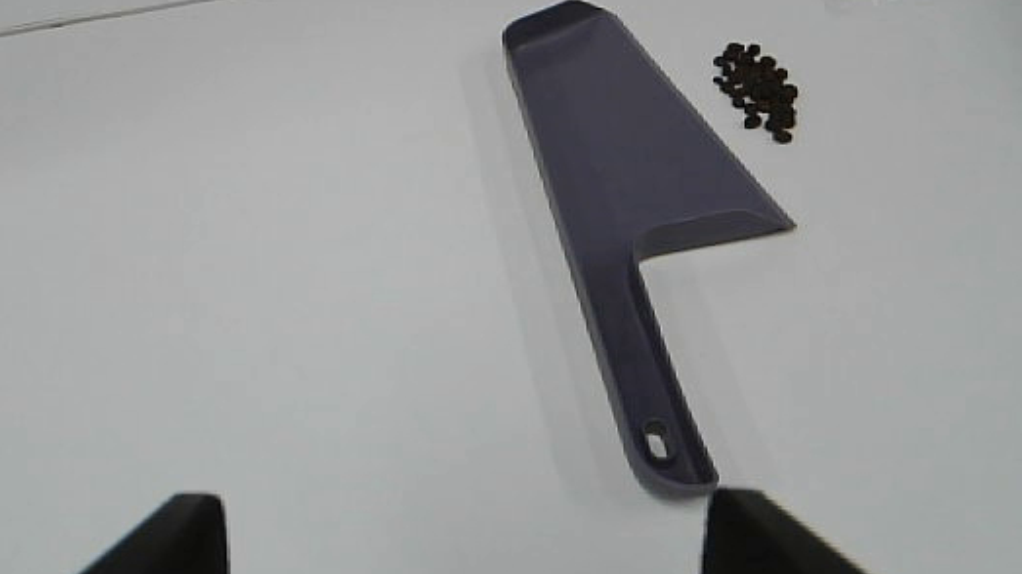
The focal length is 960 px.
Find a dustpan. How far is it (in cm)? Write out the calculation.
Position in the image: (632, 223)
Edge pixels: (570, 268), (776, 205)
Size in pixels = √((776 − 570)² + (268 − 205)²) = 215 px
Actual size ≈ 11.5 cm
Depth = focal length × actual size ÷ size in pixels = 960 × 11.5 ÷ 215 = 51.3 cm
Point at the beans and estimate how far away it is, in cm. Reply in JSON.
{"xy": [759, 86], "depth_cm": 57.0}
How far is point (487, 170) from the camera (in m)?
0.55
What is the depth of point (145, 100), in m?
0.62
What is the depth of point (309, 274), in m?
0.51
